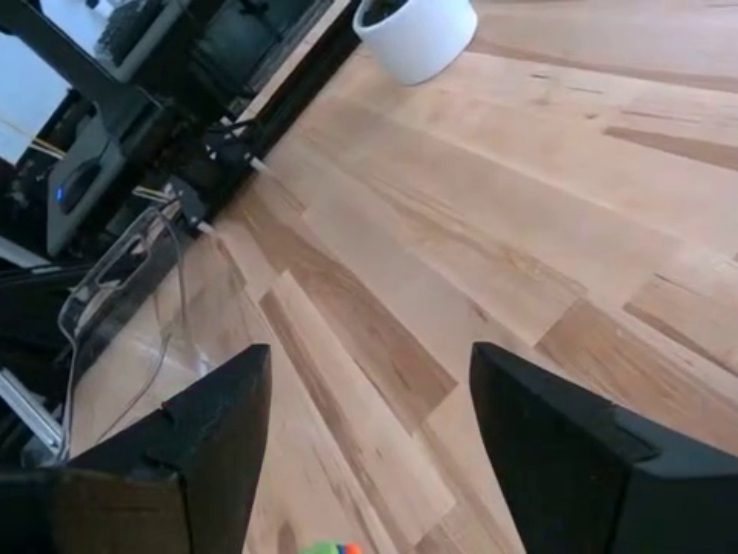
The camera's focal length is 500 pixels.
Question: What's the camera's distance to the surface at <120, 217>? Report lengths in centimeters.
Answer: 92.9

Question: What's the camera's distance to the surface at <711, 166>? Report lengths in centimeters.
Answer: 28.1

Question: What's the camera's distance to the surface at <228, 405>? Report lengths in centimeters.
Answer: 7.3

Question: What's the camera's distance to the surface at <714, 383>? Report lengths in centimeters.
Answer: 23.0

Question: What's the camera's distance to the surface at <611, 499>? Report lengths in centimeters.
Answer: 6.4

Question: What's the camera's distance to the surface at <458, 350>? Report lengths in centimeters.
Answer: 31.8

